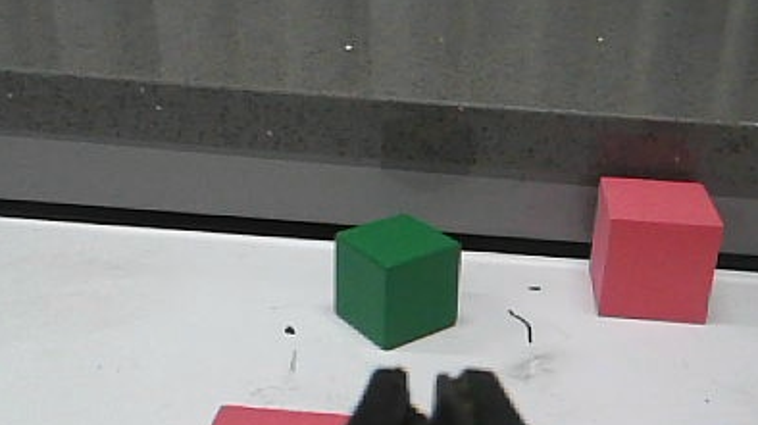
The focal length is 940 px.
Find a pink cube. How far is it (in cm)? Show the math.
Pixel: (658, 231)
Edge pixels: (650, 317), (662, 181)
Apparent span = sqrt((662 - 650)^2 + (317 - 181)^2) = 137 px
True span ≈ 7.9 cm
Depth = focal length * true span / apparent span = 940 * 7.9 / 137 = 54.2 cm
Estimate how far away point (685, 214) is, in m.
0.50
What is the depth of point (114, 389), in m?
0.43
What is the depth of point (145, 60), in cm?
59.6
